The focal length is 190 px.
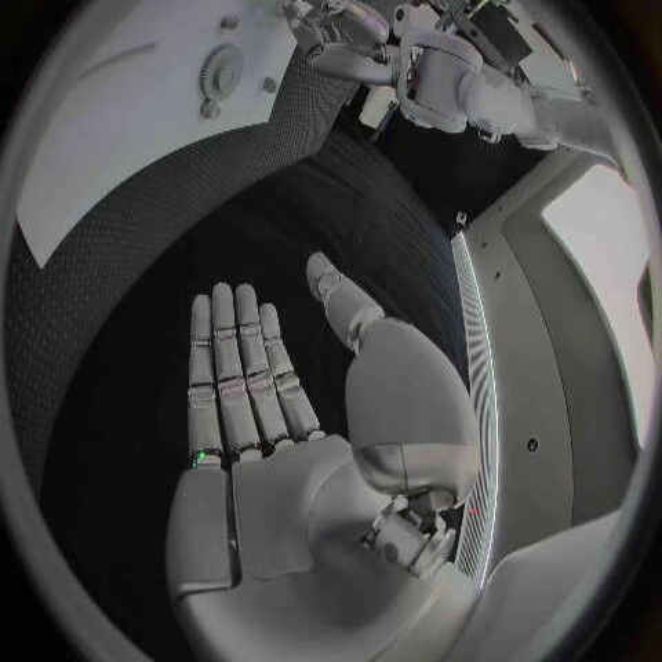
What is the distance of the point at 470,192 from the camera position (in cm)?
180.8

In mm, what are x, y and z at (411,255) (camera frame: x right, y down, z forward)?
(704, -494, 1385)

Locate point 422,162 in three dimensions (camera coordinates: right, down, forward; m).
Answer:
(1.268, -1.774, 1.857)

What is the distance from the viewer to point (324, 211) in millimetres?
1035

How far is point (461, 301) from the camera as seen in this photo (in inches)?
66.61

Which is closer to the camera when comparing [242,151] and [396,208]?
[242,151]

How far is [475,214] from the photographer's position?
194.9cm

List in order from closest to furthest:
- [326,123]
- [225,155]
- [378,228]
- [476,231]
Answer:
[225,155]
[326,123]
[378,228]
[476,231]

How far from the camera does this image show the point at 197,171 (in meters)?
0.204

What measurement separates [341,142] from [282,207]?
1.236 metres

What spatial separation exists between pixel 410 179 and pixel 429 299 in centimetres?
166.5

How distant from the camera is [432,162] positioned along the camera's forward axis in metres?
1.807

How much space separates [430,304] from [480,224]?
170.8 centimetres

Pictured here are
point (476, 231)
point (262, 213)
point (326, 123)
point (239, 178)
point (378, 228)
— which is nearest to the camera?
point (239, 178)

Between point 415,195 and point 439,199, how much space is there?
1.365 feet

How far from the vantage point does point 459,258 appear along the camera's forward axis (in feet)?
6.433

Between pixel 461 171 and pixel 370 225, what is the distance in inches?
74.18

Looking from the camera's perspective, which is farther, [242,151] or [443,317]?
[443,317]

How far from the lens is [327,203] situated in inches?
42.30

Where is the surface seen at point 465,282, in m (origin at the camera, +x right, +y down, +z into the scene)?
(1.615, -0.453, 1.768)

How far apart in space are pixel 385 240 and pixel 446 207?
1732 mm

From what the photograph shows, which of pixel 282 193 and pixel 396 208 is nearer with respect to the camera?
pixel 282 193

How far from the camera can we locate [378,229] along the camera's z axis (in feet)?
4.124
